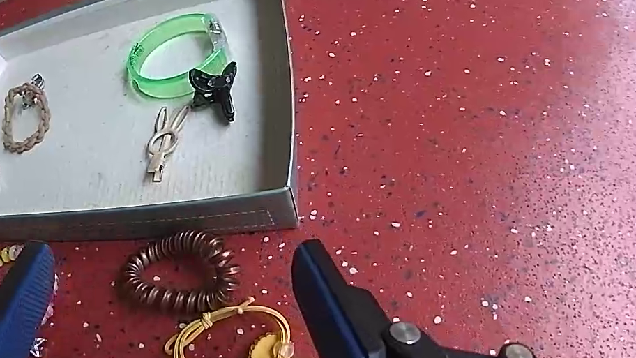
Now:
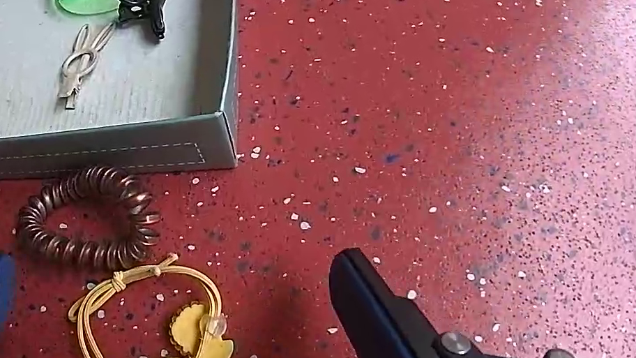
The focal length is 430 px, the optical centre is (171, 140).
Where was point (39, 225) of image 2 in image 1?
[138, 277]
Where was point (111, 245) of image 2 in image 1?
[200, 292]
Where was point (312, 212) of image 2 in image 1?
[359, 260]
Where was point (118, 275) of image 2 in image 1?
[207, 315]
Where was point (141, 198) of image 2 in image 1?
[226, 254]
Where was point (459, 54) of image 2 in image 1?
[477, 120]
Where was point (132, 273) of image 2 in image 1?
[218, 313]
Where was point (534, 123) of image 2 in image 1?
[540, 173]
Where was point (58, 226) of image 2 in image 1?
[153, 278]
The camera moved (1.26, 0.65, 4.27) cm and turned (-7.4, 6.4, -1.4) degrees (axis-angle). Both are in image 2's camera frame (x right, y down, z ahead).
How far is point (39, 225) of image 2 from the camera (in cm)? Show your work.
Same point in image 1: (138, 277)
Lens distortion: too large to triangulate
Depth ≈ 16.2 cm
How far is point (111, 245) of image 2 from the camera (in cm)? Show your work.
Same point in image 1: (200, 292)
Lens distortion: too large to triangulate
Depth ≈ 15.1 cm
